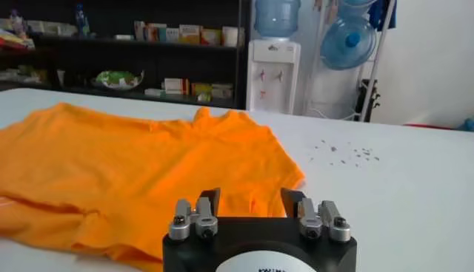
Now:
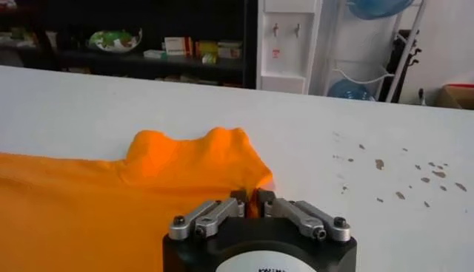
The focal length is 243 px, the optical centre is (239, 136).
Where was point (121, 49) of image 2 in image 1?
[124, 86]
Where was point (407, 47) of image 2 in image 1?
[368, 92]
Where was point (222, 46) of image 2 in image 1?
[215, 88]
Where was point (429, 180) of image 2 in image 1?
[361, 156]
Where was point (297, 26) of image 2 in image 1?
[280, 73]
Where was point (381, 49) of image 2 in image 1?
[349, 93]
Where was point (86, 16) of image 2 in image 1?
[93, 58]
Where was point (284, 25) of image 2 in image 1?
[270, 72]
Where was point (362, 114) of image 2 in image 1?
[325, 126]
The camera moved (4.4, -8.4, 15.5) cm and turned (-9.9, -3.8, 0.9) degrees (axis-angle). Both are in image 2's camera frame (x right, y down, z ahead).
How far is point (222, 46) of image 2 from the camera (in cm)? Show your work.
Match in image 1: (215, 88)
Lens distortion: small
With the camera's turn undone = (215, 88) rotated by (9.9, 3.8, -0.9) degrees = (229, 43)
Disparity in x = 229 - 222 = 7 px, too small to triangulate
Depth: about 157.3 cm
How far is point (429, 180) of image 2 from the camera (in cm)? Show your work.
Match in image 1: (361, 156)
Lens distortion: small
With the camera's turn undone = (361, 156) rotated by (9.9, 3.8, -0.9) degrees = (382, 112)
Disparity in y = 112 - 180 = -68 px
Pixels from centre = 112 - 136 = -24 px
Depth = (focal length * move down - pixels from centre * move ahead) / disparity = (243 * (-8.4) - (-24) * 15.5) / (-68) = (-2041.2 - (-372)) / (-68) = -1669.2 / (-68) = 24.5 cm
